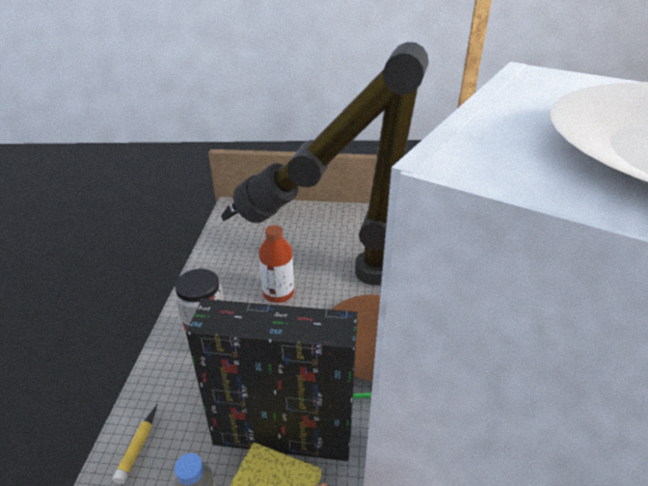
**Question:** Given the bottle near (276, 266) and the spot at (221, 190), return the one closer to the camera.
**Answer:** The bottle near (276, 266)

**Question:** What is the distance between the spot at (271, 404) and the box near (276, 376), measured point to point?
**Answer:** 2.2in

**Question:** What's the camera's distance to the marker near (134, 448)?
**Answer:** 25.7in

